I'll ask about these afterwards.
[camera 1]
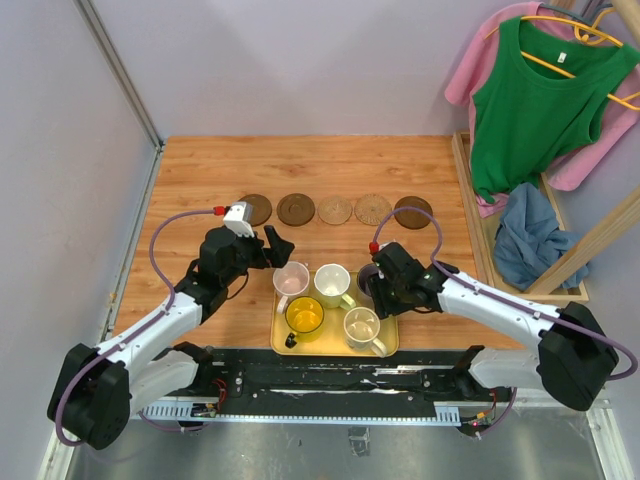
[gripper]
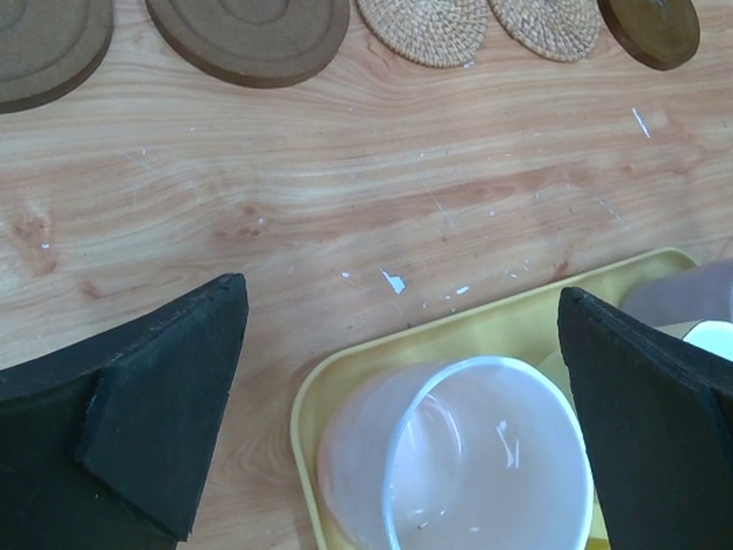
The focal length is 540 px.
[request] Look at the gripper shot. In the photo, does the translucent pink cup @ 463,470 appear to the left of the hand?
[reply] No
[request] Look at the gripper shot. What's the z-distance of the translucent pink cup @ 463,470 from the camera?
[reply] 10 inches
